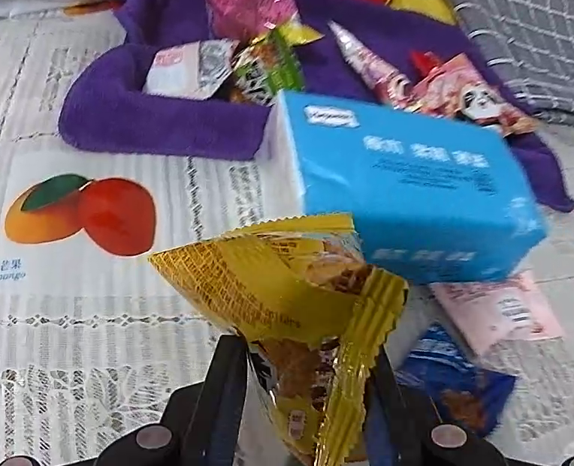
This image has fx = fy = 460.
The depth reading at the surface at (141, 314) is 20 centimetres.
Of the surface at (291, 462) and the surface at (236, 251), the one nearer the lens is the surface at (236, 251).
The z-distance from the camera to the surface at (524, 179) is 25 centimetres.
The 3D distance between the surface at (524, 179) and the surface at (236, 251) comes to 21 centimetres.
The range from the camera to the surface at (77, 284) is 20 centimetres.
